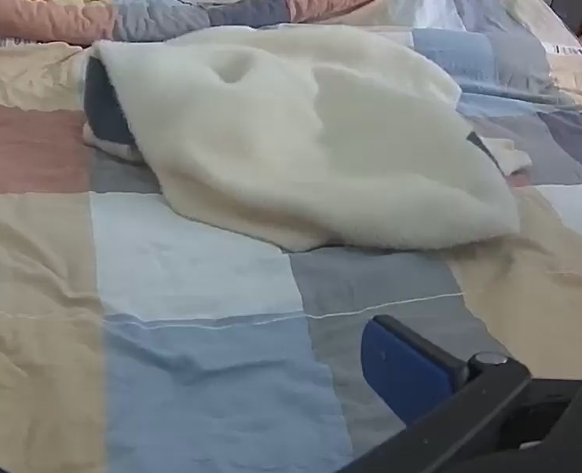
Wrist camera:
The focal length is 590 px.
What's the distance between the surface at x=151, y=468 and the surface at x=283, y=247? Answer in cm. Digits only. 27.1
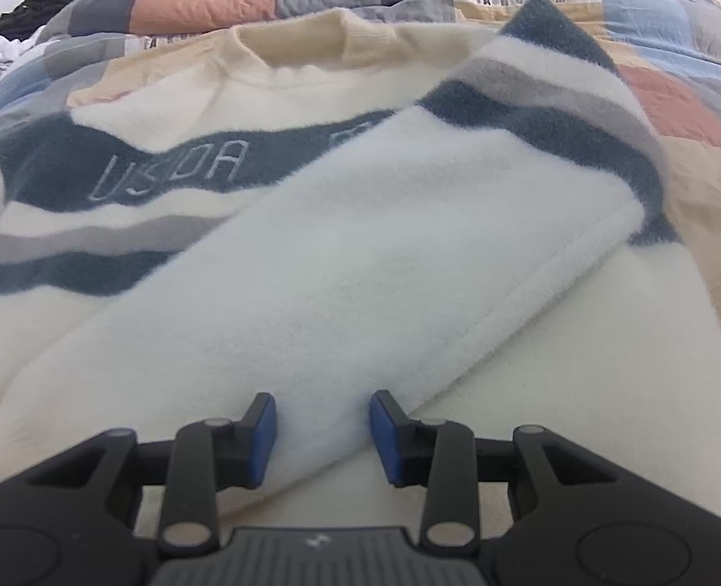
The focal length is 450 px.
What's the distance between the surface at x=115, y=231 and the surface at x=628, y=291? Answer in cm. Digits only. 28.6
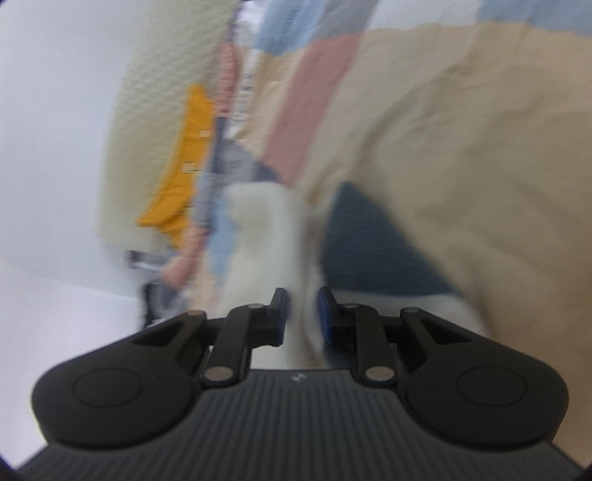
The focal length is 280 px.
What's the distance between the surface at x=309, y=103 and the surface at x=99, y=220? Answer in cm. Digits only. 135.0
